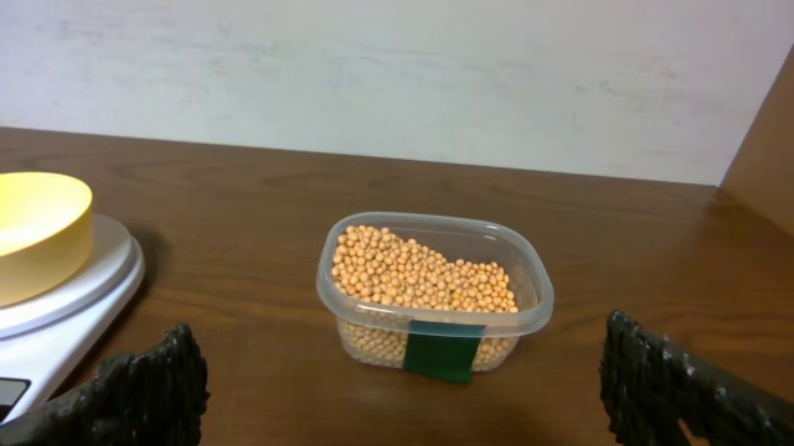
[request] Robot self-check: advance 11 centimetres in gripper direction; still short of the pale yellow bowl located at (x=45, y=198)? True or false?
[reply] true
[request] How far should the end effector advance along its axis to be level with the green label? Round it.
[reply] 14 centimetres
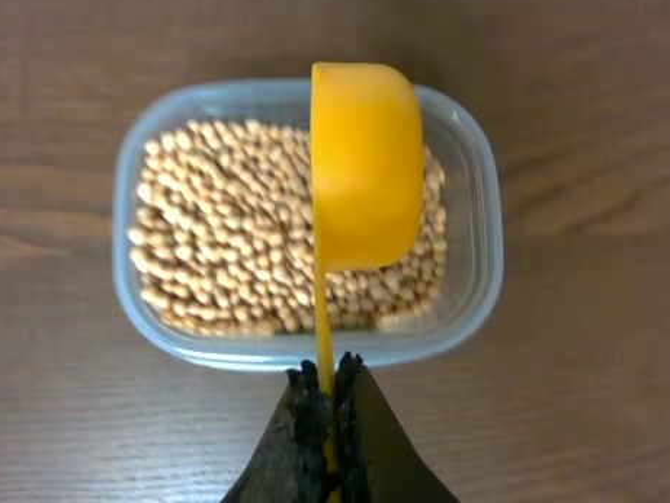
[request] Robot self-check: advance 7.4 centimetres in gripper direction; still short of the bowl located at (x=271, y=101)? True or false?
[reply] true
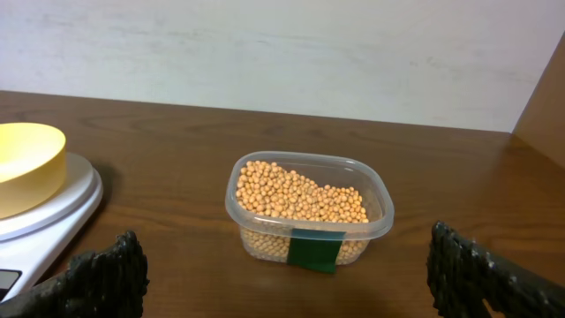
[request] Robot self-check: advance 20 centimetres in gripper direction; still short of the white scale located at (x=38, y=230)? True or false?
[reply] false
